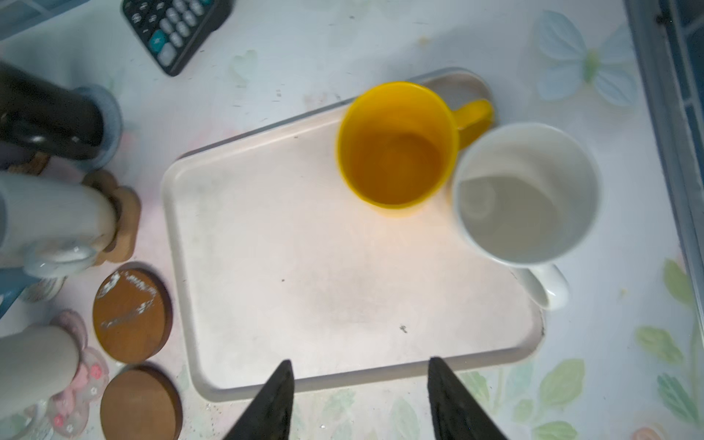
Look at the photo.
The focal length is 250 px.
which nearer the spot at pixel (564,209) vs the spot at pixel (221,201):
the spot at pixel (564,209)
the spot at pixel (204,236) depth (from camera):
30.2 cm
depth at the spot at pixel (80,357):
33.4 cm
